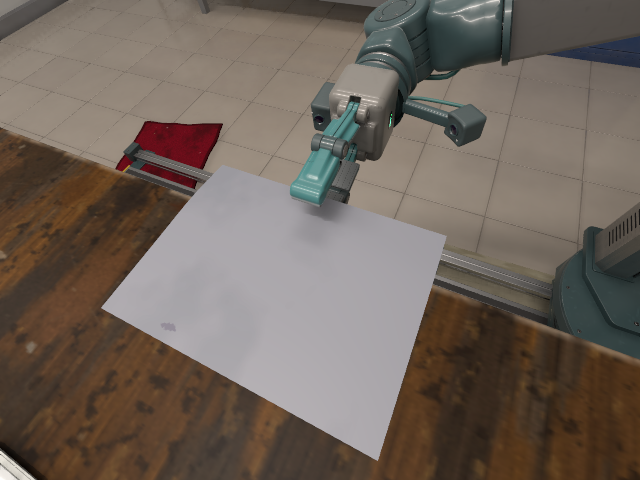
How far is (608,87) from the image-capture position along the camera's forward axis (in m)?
1.448

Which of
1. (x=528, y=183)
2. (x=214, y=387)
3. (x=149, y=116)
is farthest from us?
(x=149, y=116)

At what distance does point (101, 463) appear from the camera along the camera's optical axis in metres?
0.175

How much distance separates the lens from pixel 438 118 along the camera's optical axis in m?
0.279

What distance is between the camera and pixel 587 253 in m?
0.768

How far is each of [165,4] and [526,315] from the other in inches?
118.10

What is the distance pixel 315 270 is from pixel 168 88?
1945 mm

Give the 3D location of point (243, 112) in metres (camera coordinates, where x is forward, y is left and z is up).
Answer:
(1.575, 0.390, 0.649)

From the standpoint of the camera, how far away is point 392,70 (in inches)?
10.61

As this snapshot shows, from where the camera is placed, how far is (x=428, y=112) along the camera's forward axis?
0.921 feet

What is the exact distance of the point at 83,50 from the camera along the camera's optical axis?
6.723 feet

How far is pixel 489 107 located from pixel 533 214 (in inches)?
24.08

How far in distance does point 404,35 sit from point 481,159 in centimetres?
115.9

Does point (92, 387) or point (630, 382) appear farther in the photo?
point (92, 387)

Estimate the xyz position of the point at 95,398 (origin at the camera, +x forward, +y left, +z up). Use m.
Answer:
(0.193, 0.140, -0.099)

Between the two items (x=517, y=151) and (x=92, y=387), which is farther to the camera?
(x=517, y=151)

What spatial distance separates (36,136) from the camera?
1.613 m

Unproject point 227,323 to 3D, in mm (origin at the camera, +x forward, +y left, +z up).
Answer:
(210, 63, -57)

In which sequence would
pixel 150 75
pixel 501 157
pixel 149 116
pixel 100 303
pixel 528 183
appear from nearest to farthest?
pixel 100 303
pixel 528 183
pixel 501 157
pixel 149 116
pixel 150 75

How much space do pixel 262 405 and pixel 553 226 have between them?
1269mm

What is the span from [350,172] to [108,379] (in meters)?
0.245

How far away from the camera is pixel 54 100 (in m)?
1.772

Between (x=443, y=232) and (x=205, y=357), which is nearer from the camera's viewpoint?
(x=205, y=357)
